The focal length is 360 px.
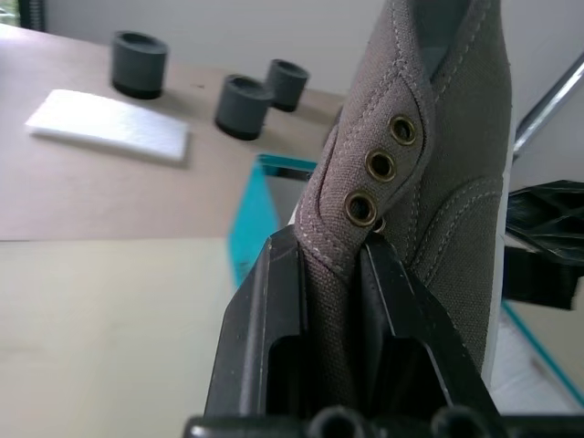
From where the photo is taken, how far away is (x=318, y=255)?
7.5cm

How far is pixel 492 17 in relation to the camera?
108mm

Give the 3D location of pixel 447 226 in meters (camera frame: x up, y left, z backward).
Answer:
(-0.002, -0.043, -0.099)

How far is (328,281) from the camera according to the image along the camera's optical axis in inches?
2.88

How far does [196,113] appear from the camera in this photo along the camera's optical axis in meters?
0.452

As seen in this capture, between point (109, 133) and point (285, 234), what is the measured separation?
32.6 cm

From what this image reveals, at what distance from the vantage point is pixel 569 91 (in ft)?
2.540

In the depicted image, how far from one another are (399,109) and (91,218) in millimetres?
264

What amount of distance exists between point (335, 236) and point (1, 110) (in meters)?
0.392

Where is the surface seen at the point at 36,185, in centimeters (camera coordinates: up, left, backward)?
(2.8, 20.2, -28.1)

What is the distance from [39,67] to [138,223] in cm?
26.7

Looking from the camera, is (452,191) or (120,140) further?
(120,140)

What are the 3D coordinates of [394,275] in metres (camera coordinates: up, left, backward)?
(-0.010, -0.020, -0.068)

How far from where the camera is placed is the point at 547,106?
78.2cm

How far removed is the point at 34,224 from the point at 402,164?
0.892 ft

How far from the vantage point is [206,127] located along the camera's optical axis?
438 millimetres

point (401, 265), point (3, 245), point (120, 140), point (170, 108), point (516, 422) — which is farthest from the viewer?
point (170, 108)

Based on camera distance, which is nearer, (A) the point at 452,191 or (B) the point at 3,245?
(A) the point at 452,191

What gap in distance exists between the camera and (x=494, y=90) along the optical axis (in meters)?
0.109

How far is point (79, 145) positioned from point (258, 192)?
0.677 ft

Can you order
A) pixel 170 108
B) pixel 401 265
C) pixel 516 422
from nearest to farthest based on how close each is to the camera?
pixel 516 422 < pixel 401 265 < pixel 170 108

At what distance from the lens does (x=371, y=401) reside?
63mm

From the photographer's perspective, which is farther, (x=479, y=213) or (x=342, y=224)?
(x=479, y=213)
